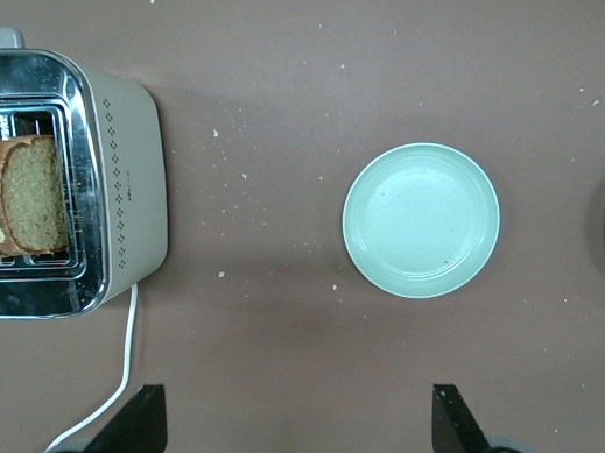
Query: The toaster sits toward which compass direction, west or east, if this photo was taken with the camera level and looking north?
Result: west
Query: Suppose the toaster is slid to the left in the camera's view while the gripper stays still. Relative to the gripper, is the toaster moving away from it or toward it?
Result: away from it
